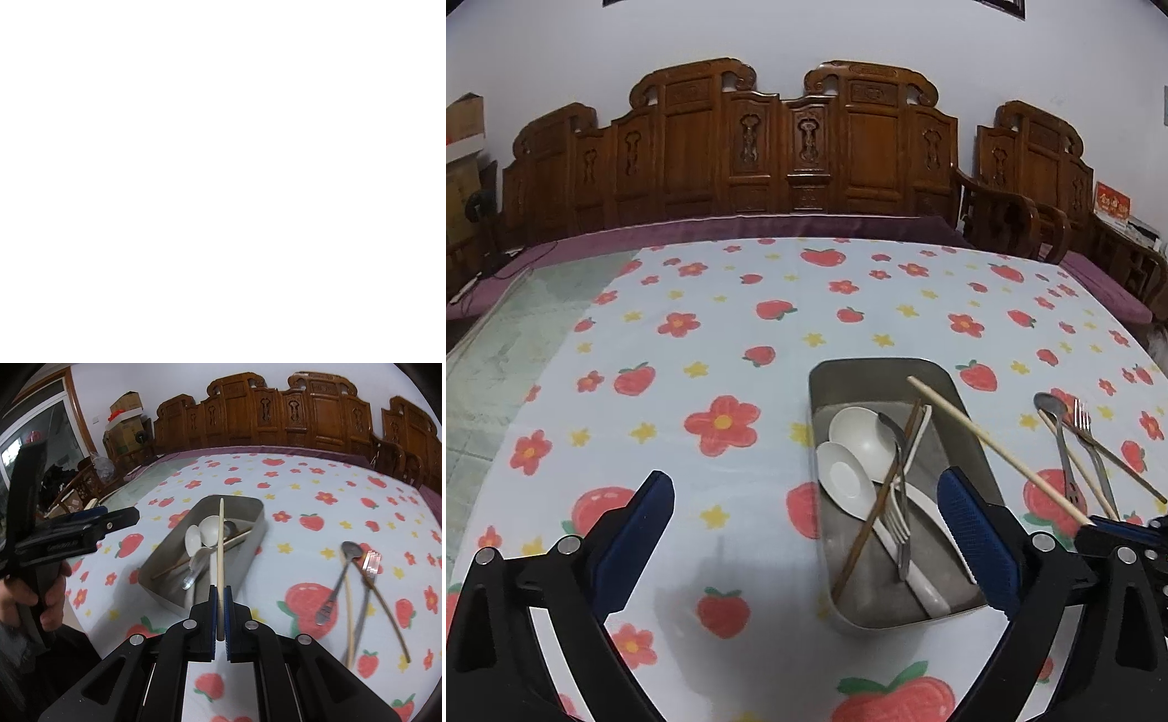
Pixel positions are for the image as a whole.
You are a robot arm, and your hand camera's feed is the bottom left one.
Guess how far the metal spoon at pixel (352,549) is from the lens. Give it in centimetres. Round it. 21 cm
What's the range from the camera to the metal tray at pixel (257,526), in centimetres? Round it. 24 cm
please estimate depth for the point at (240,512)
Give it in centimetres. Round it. 31 cm
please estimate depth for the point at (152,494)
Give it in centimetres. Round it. 54 cm
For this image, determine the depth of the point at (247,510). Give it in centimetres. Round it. 30 cm
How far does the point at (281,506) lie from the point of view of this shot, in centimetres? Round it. 33 cm
